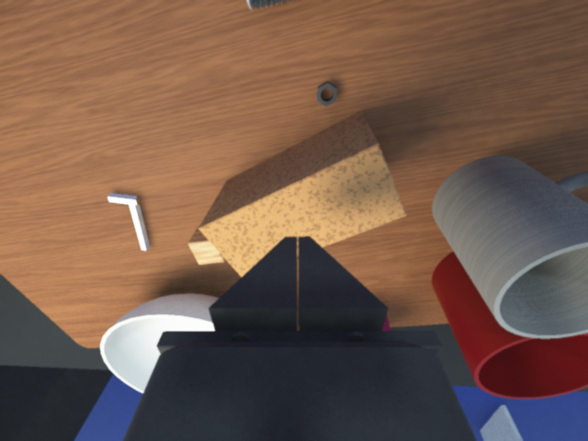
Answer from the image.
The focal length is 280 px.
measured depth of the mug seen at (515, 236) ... 14.8 cm.
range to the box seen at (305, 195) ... 15.5 cm.
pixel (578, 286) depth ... 17.3 cm.
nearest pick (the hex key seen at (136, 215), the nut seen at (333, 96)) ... The nut.
